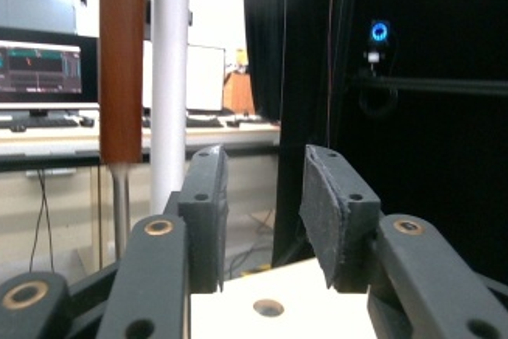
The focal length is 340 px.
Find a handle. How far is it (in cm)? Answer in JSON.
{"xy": [121, 59], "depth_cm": 12.8}
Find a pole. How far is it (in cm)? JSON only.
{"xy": [170, 83], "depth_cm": 16.4}
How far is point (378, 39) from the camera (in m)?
1.275
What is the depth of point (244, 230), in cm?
208.7
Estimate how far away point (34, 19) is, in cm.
339.0
